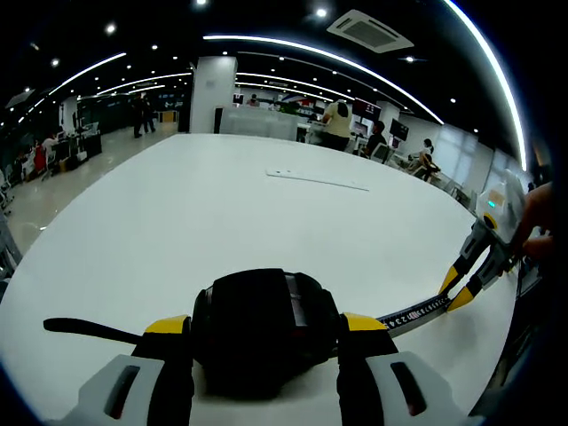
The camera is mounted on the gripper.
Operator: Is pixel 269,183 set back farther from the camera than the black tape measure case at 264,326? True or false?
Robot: true
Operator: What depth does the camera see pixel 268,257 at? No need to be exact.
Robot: About 22 centimeters from the camera.
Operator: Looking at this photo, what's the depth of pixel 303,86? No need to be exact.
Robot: It's roughly 528 centimeters from the lens.
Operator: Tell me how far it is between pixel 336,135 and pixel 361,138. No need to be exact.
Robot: Just about 70 centimeters.
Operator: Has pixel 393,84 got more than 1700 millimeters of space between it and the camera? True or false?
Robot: true
